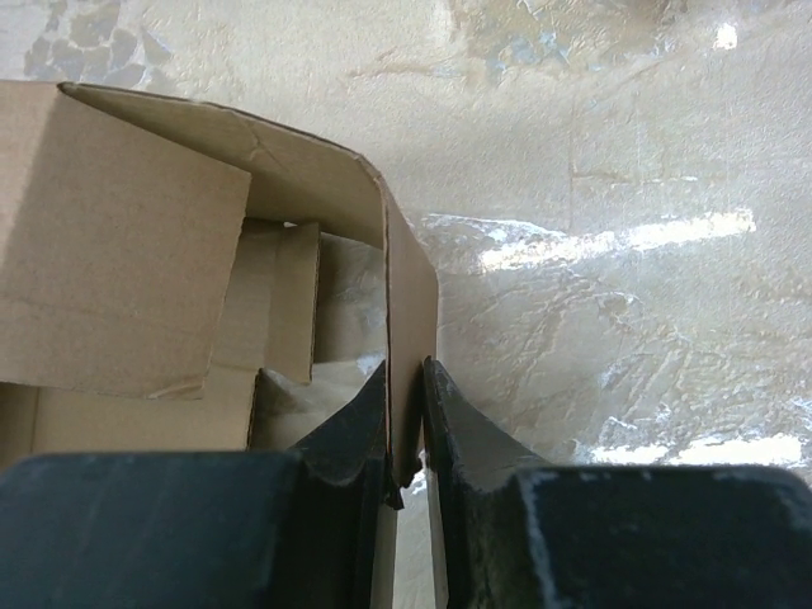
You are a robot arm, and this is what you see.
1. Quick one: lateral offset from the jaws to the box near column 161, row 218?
Left 5.9 centimetres.
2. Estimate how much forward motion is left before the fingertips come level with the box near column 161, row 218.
1.0 centimetres.
